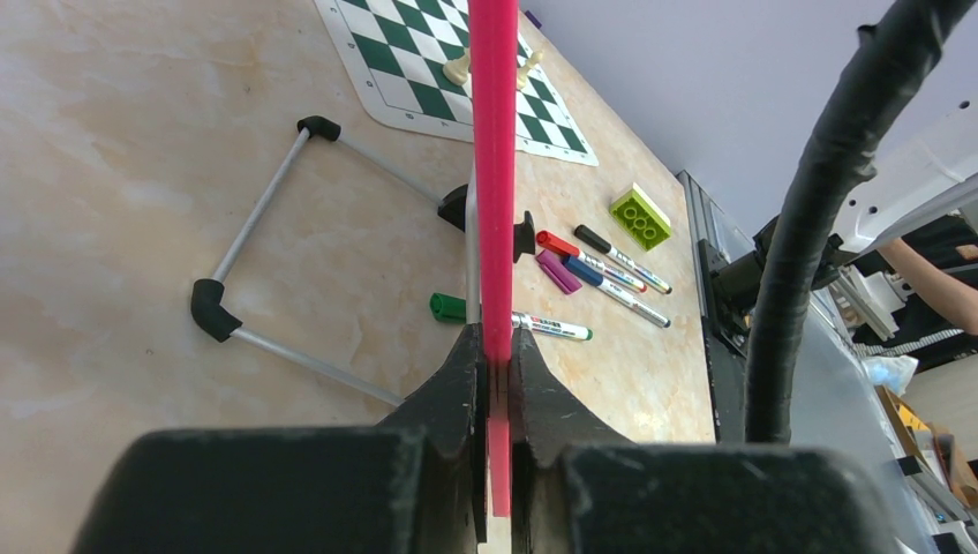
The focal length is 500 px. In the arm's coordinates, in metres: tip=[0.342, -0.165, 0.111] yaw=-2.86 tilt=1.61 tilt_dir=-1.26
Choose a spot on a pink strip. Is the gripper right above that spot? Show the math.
Pink strip: pixel (494, 172)
Going straight down, the gripper lands at: (351, 453)
Gap right in the image: about -0.045 m, after correcting for the viewing angle (in raw pixels, the point is right of the landing spot)
Gap up in the image: about -0.020 m, after correcting for the viewing angle (in raw pixels, the point is above the landing spot)
Image right, in the arm's axes = (cos(yaw), sin(yaw)) = (cos(-2.86), sin(-2.86)) = (-0.961, -0.278)
Image up, in the arm's axes = (-sin(yaw), cos(yaw)) = (0.278, -0.961)
Move = gap right * image right + gap up * image up = -0.045 * (-0.961, -0.278) + (-0.020) * (0.278, -0.961) = (0.038, 0.032) m
Goal = tip + move = (0.342, -0.165) + (0.038, 0.032) = (0.380, -0.133) m
Distance to move = sqrt(0.038^2 + 0.032^2) = 0.050 m
Lined up (within 0.02 m)? 0.050 >= 0.02, so no
